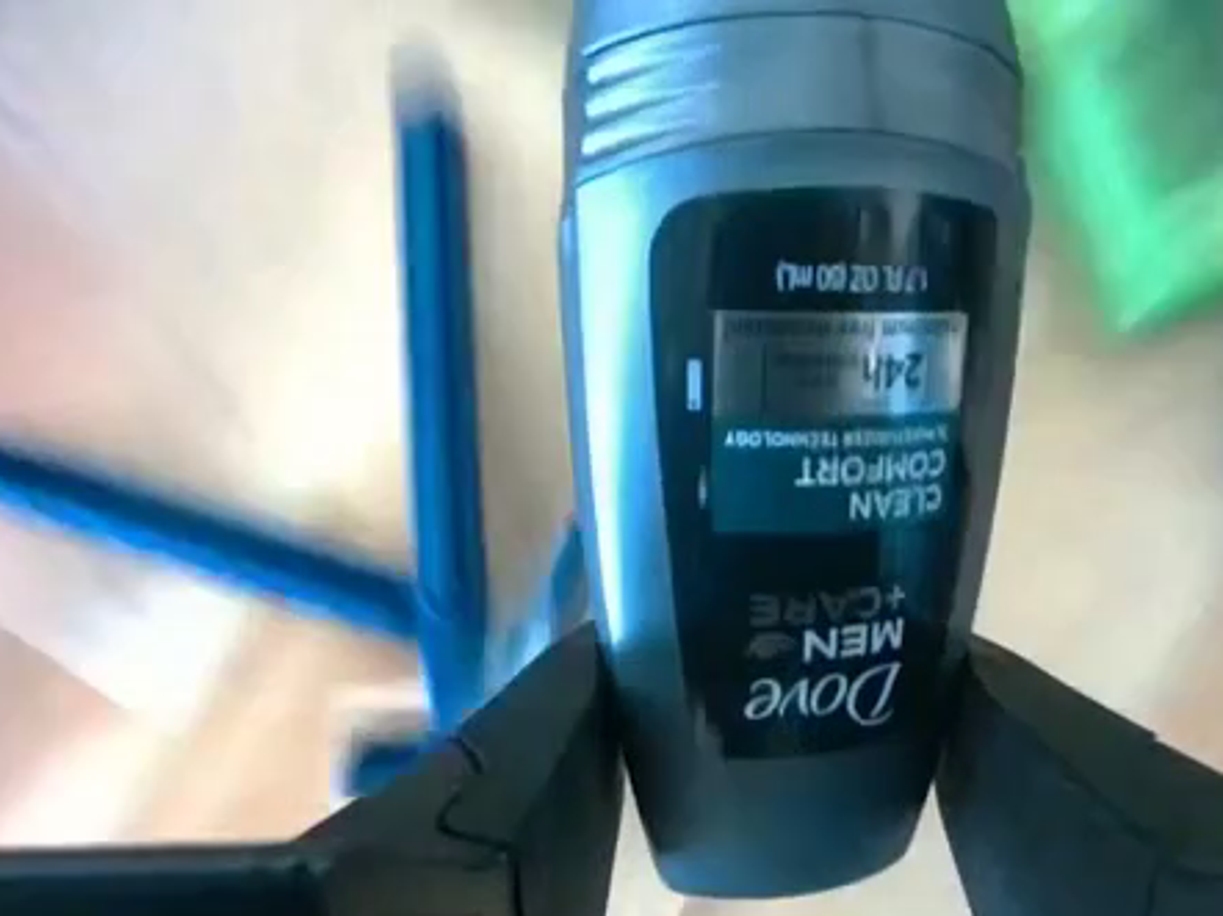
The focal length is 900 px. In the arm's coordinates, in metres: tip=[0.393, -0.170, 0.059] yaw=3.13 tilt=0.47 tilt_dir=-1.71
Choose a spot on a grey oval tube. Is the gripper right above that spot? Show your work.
Grey oval tube: at (787, 416)
Where the gripper would land: (774, 662)
Offset right in the picture ~ -0.004 m
Offset up in the picture ~ 0.022 m
Picture right, in the arm's axes = (cos(yaw), sin(yaw)) = (cos(3.13), sin(3.13)) = (-1.000, 0.012)
Picture up, in the arm's axes = (-sin(yaw), cos(yaw)) = (-0.012, -1.000)
Move = offset right * picture right + offset up * picture up = -0.004 * (-1.000, 0.012) + 0.022 * (-0.012, -1.000) = (0.004, -0.022) m
Goal = tip + move = (0.393, -0.170) + (0.004, -0.022) = (0.397, -0.192) m
Length of the move = sqrt(0.004**2 + (-0.022)**2) = 0.022 m
Lined up (within 0.02 m)? 0.022 >= 0.02, so no
